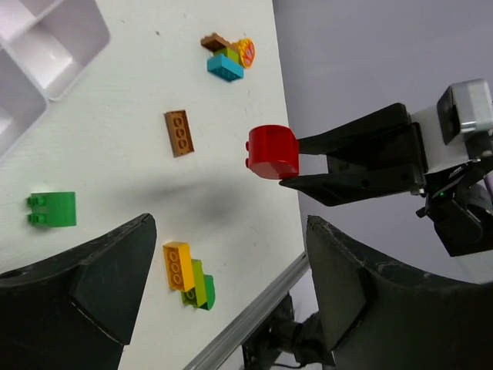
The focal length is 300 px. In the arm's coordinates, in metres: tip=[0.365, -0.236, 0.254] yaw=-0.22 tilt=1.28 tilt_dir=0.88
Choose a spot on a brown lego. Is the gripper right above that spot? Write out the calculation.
Brown lego: pixel (177, 121)
Going straight down, the gripper lands at: (21, 224)
Error right in the picture: about 0.179 m
Error up in the picture: about 0.154 m
Picture right, in the arm's axes = (cos(yaw), sin(yaw)) = (cos(-0.22), sin(-0.22)) = (0.976, -0.218)
Picture up, in the arm's axes = (-sin(yaw), cos(yaw)) = (0.218, 0.976)
Move = error right * picture right + error up * picture up = 0.179 * (0.976, -0.218) + 0.154 * (0.218, 0.976) = (0.208, 0.111) m
Target = tip + move = (0.365, -0.236) + (0.208, 0.111) = (0.573, -0.125) m
Length of the move = sqrt(0.208^2 + 0.111^2) = 0.236 m
Lined up (within 0.02 m)? 0.236 >= 0.02, so no
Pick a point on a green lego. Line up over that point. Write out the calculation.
Green lego: pixel (51, 208)
Going straight down, the gripper lands at: (21, 224)
Error right in the picture: about 0.009 m
Error up in the picture: about 0.015 m
Picture right, in the arm's axes = (cos(yaw), sin(yaw)) = (cos(-0.22), sin(-0.22)) = (0.976, -0.218)
Picture up, in the arm's axes = (-sin(yaw), cos(yaw)) = (0.218, 0.976)
Move = error right * picture right + error up * picture up = 0.009 * (0.976, -0.218) + 0.015 * (0.218, 0.976) = (0.012, 0.013) m
Target = tip + move = (0.365, -0.236) + (0.012, 0.013) = (0.377, -0.223) m
Length of the move = sqrt(0.012^2 + 0.013^2) = 0.018 m
Lined up to begin with (within 0.02 m)? 0.018 < 0.02, so yes
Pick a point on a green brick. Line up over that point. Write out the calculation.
Green brick: pixel (196, 297)
Going straight down, the gripper lands at: (21, 224)
Error right in the picture: about 0.216 m
Error up in the picture: about -0.097 m
Picture right, in the arm's axes = (cos(yaw), sin(yaw)) = (cos(-0.22), sin(-0.22)) = (0.976, -0.218)
Picture up, in the arm's axes = (-sin(yaw), cos(yaw)) = (0.218, 0.976)
Move = error right * picture right + error up * picture up = 0.216 * (0.976, -0.218) + (-0.097) * (0.218, 0.976) = (0.190, -0.142) m
Target = tip + move = (0.365, -0.236) + (0.190, -0.142) = (0.555, -0.378) m
Length of the move = sqrt(0.190^2 + (-0.142)^2) = 0.237 m
Lined up to begin with (within 0.02 m)? 0.237 >= 0.02, so no
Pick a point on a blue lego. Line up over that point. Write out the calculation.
Blue lego: pixel (221, 65)
Going straight down, the gripper lands at: (21, 224)
Error right in the picture: about 0.243 m
Error up in the picture: about 0.263 m
Picture right, in the arm's axes = (cos(yaw), sin(yaw)) = (cos(-0.22), sin(-0.22)) = (0.976, -0.218)
Picture up, in the arm's axes = (-sin(yaw), cos(yaw)) = (0.218, 0.976)
Move = error right * picture right + error up * picture up = 0.243 * (0.976, -0.218) + 0.263 * (0.218, 0.976) = (0.295, 0.204) m
Target = tip + move = (0.365, -0.236) + (0.295, 0.204) = (0.660, -0.032) m
Length of the move = sqrt(0.295^2 + 0.204^2) = 0.359 m
Lined up to begin with (within 0.02 m)? 0.359 >= 0.02, so no
